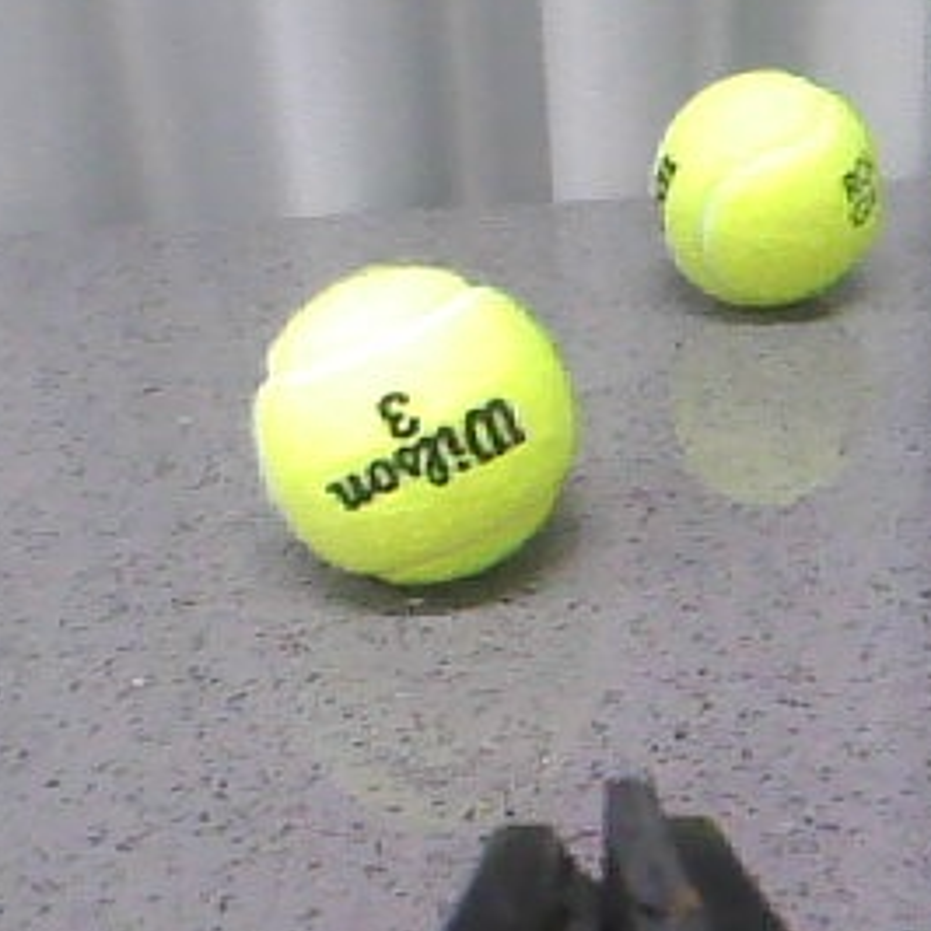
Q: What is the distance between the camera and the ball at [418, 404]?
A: The depth is 13.3 in.
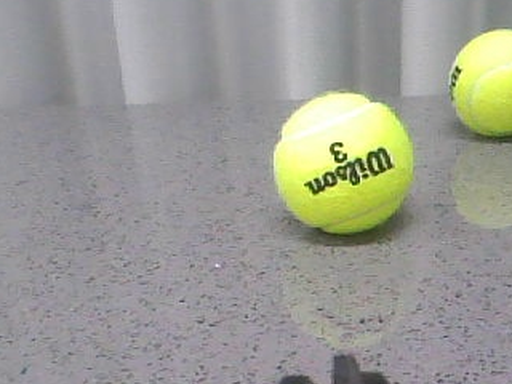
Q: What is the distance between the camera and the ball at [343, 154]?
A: The depth is 13.9 in.
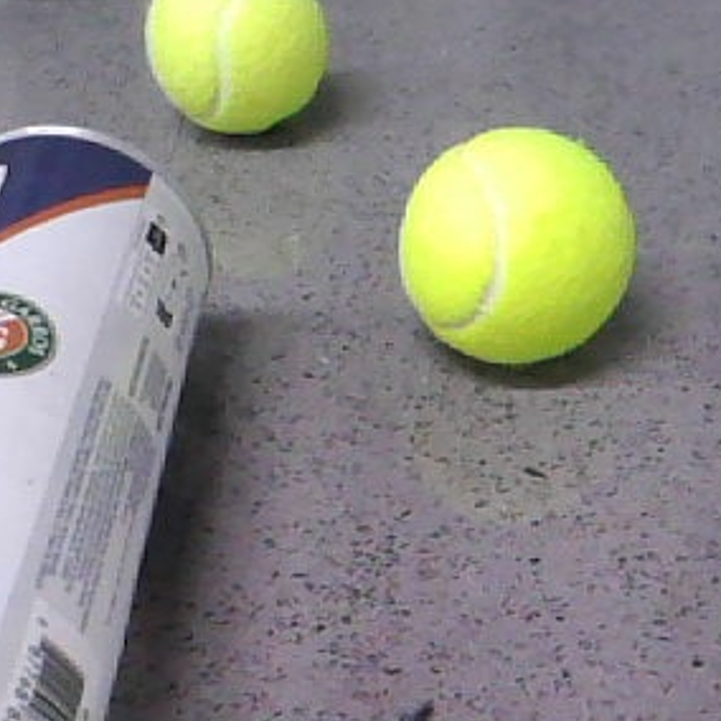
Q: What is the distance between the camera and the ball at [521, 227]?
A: The depth is 13.1 in.
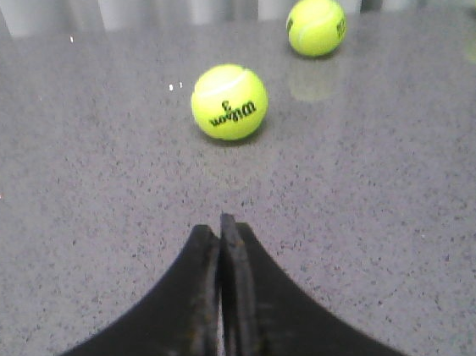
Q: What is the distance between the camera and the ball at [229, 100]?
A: The depth is 13.4 in.
